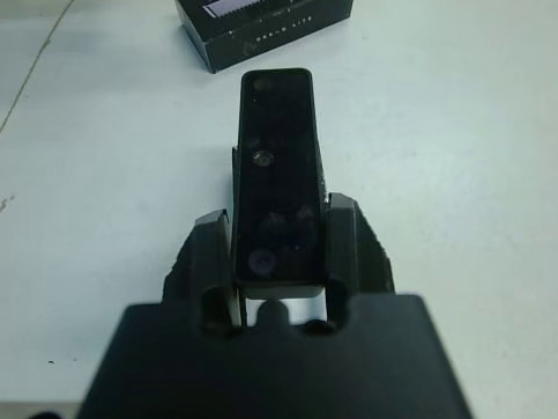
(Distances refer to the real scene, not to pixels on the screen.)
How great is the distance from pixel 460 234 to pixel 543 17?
7.95 inches

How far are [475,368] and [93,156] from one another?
0.249m

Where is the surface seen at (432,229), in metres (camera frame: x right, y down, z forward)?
(0.089, 0.012, 0.198)

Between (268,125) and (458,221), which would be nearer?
(268,125)

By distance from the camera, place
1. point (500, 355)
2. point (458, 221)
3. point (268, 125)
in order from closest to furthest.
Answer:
point (268, 125), point (500, 355), point (458, 221)

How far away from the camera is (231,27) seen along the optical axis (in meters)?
0.226

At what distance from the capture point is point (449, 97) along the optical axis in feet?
0.770

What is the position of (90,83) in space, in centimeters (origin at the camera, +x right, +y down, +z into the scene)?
(-13.0, -8.7, 24.1)

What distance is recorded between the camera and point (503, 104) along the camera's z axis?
0.760ft

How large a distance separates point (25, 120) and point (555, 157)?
34.3 centimetres

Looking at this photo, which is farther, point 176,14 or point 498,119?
point 176,14

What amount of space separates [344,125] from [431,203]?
0.074 metres

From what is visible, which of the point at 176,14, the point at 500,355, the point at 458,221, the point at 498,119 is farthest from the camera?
the point at 176,14

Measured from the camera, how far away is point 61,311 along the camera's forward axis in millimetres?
181

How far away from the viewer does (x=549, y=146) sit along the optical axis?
0.219m

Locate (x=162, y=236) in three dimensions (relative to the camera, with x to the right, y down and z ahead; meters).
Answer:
(-0.067, 0.016, 0.198)

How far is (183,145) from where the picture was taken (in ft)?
0.727

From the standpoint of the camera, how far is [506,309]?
179mm

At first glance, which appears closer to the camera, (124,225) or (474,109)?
(124,225)

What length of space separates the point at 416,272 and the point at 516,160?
10.2 centimetres

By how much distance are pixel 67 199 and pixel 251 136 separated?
0.458 ft

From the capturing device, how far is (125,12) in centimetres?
26.8

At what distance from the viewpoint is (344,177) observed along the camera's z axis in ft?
0.694
